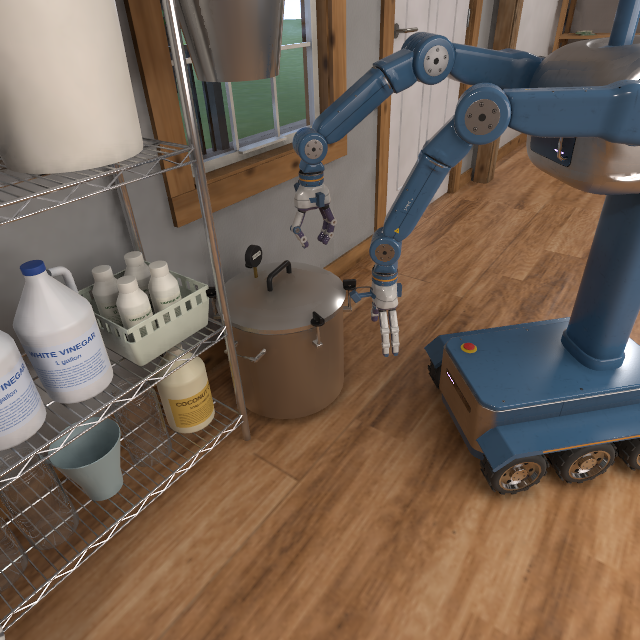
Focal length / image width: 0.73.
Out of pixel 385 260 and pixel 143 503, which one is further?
pixel 143 503

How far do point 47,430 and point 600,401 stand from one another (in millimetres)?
1534

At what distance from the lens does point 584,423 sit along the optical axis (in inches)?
49.13

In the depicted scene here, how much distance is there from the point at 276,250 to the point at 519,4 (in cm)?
237.1

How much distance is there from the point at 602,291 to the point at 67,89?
1.279 metres

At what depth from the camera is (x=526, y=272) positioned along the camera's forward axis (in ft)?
7.693

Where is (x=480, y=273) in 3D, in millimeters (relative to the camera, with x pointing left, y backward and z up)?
(-802, -2353, 232)

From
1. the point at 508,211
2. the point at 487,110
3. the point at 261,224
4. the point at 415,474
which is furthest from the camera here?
the point at 508,211

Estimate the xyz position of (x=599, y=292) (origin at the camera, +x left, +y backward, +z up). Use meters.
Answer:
(-0.733, -1.235, 0.072)

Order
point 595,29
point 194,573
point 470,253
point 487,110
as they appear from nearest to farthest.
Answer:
point 487,110
point 194,573
point 470,253
point 595,29

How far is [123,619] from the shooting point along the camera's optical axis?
1.076 meters

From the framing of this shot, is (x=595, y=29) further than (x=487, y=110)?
Yes

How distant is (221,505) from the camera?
4.305 ft

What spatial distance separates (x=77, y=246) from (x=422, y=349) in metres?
1.254

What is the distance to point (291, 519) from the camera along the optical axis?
1.269m

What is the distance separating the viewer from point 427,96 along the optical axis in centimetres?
263.8

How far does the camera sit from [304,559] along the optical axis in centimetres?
117.6

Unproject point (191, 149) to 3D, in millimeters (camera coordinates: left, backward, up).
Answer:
(271, -993, 360)

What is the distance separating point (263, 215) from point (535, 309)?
1.244 meters

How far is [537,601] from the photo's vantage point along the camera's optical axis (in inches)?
42.33

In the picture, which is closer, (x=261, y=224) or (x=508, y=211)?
(x=261, y=224)

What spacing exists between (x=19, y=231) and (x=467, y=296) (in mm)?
1755

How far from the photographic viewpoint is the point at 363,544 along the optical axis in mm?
1203
